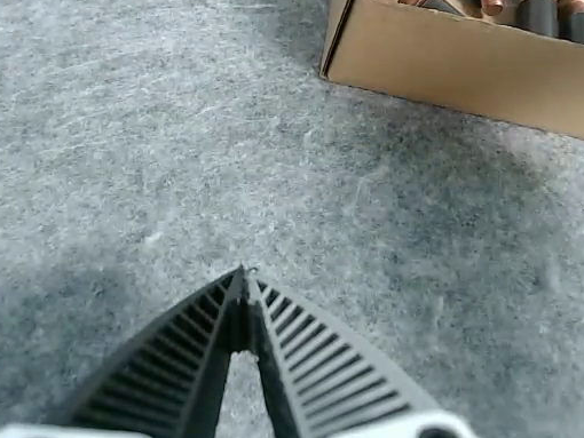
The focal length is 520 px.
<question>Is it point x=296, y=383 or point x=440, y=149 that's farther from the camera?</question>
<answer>Point x=440, y=149</answer>
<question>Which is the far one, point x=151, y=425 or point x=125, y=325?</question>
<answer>Point x=125, y=325</answer>
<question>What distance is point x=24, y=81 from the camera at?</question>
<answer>7.6 inches</answer>
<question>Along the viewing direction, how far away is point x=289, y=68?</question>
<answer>8.5 inches</answer>
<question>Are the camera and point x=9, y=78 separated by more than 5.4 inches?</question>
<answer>Yes</answer>
